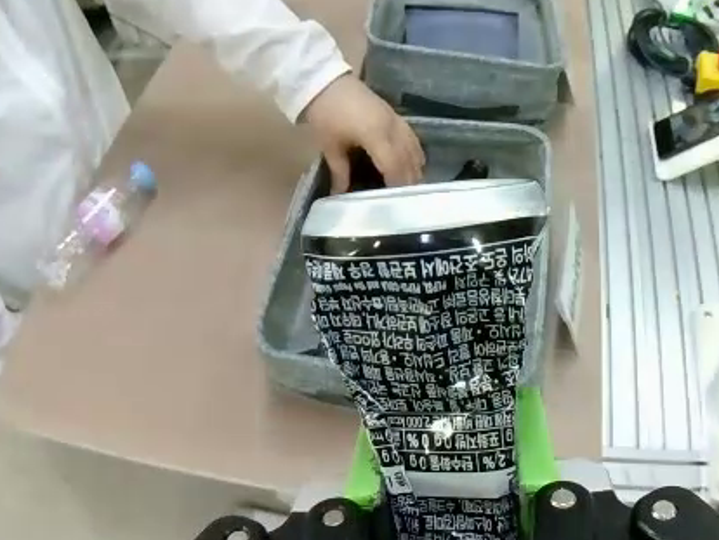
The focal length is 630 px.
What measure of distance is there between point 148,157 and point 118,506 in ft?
3.309

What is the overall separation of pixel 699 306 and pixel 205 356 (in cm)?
55.5

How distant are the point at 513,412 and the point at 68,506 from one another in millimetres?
1550

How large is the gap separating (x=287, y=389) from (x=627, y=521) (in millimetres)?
448

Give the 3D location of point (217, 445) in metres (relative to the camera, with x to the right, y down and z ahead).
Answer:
(-0.121, 0.147, 0.509)

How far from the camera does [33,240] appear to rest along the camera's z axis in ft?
2.198

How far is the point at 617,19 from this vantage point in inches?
37.10

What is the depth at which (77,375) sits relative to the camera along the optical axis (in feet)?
1.806

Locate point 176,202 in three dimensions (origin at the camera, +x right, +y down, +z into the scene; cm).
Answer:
(-19.3, -7.1, 64.2)

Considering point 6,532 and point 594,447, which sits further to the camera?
point 6,532

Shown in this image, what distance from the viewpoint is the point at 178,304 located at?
58.1 centimetres

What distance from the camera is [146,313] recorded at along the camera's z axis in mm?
578

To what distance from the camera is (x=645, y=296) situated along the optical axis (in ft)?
2.250

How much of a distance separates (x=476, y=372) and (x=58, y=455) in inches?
62.72

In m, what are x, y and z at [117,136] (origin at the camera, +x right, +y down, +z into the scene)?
(-0.290, -0.157, 0.701)

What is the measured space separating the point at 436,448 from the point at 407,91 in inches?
21.70

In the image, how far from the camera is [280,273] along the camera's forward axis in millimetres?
517

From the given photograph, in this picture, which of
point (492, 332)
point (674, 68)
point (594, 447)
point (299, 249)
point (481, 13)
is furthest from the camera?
point (674, 68)

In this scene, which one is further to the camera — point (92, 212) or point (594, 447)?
point (92, 212)

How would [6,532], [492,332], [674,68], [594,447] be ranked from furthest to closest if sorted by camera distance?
1. [6,532]
2. [674,68]
3. [594,447]
4. [492,332]

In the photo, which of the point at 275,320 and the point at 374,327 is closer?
the point at 374,327

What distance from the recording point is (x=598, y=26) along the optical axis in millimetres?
934

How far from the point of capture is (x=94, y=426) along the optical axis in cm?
52.5
